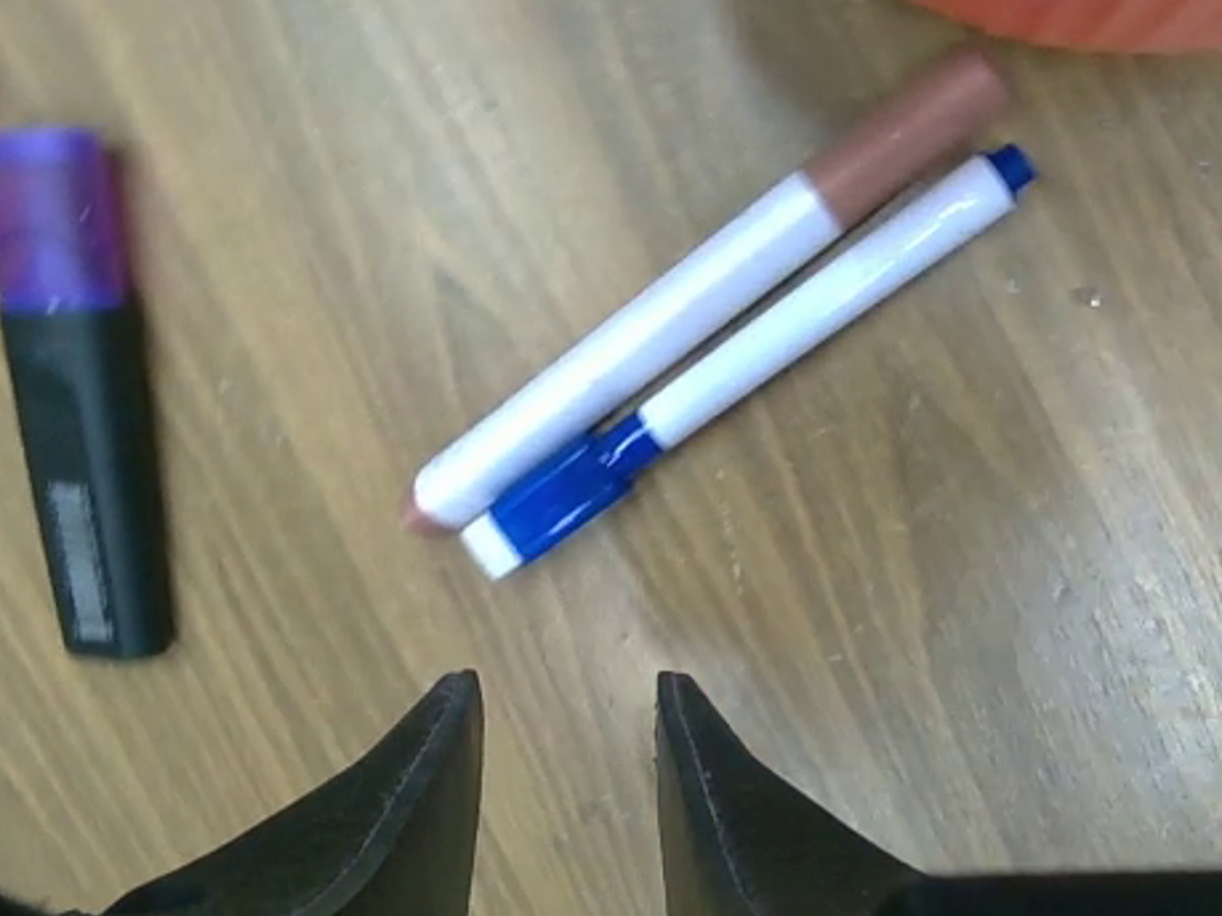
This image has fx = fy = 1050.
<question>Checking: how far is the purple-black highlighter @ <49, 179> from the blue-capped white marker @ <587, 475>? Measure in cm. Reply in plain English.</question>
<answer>Measured in 3D, the distance from the purple-black highlighter @ <49, 179> to the blue-capped white marker @ <587, 475> is 11.5 cm.</answer>
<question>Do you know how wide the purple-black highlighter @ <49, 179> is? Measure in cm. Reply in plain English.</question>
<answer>The purple-black highlighter @ <49, 179> has a width of 2.5 cm.</answer>
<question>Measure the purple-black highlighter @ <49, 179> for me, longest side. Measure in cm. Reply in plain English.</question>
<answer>The maximum extent of the purple-black highlighter @ <49, 179> is roughly 10.3 cm.</answer>
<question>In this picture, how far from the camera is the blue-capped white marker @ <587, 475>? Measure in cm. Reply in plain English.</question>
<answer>The estimated depth of the blue-capped white marker @ <587, 475> from the camera is 18.3 cm.</answer>
